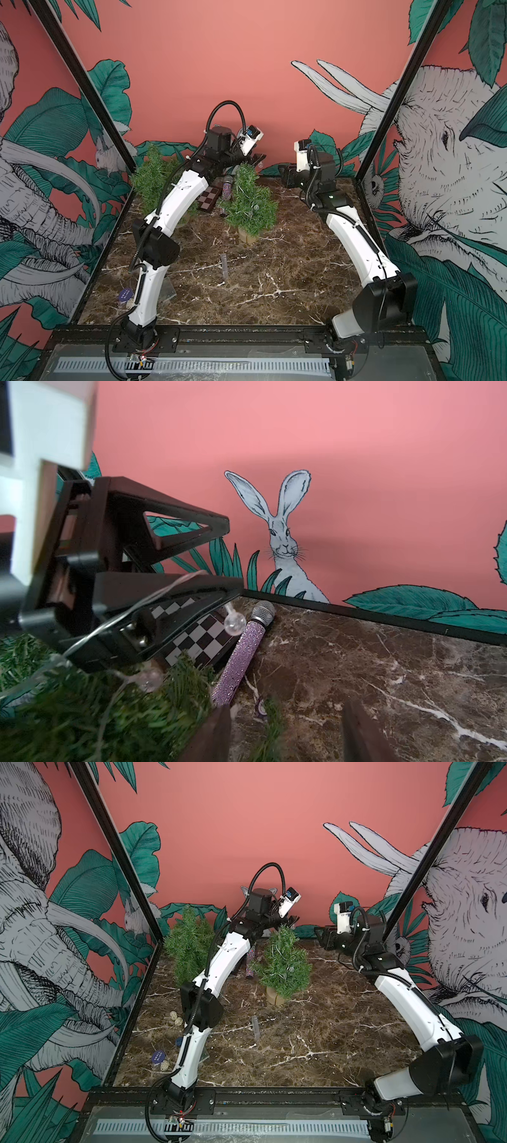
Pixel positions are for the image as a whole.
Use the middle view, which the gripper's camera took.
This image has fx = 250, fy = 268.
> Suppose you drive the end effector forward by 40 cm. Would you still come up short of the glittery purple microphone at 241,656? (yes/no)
No
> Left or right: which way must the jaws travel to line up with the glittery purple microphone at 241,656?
left
